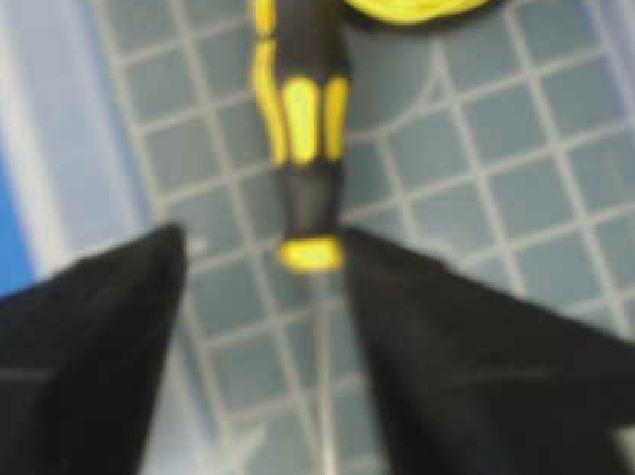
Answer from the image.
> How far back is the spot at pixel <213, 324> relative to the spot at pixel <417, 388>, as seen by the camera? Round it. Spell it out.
Twenty-one centimetres.
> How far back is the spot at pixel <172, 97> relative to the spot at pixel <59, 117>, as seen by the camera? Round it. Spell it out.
Five centimetres.
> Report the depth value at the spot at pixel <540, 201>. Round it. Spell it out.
Thirty-one centimetres.
